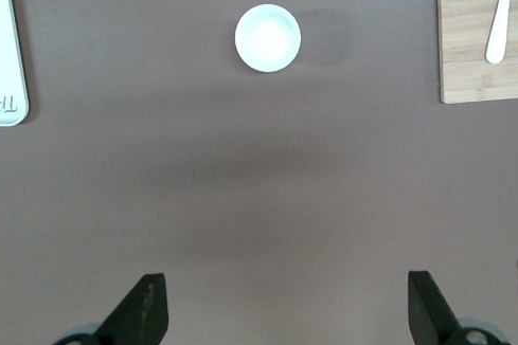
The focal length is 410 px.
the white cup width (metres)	0.075
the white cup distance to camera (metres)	0.480
